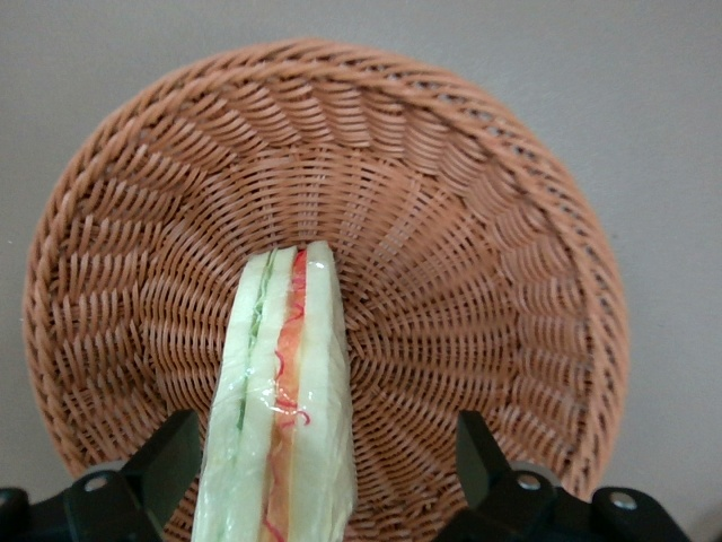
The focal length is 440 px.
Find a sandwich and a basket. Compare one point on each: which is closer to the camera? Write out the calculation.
Sandwich: pixel (280, 407), depth ≈ 17.6 cm
Basket: pixel (474, 282), depth ≈ 23.2 cm
Depths: 17.6 < 23.2
Closer to the camera: sandwich
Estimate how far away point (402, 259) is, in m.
0.23
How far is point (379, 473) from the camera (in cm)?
26.0
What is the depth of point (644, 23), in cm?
21.5
